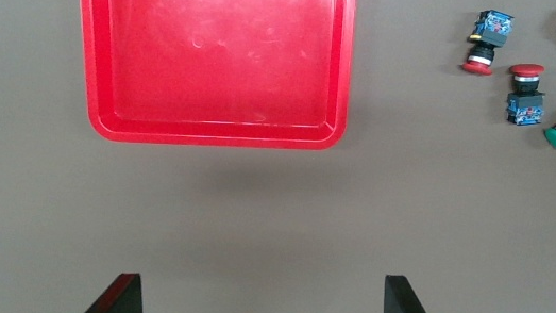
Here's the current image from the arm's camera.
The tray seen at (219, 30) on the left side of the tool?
yes
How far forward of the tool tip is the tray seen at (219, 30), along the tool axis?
It's 381 mm.
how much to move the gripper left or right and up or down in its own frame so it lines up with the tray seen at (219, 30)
Move the gripper 82 mm left and 155 mm up.
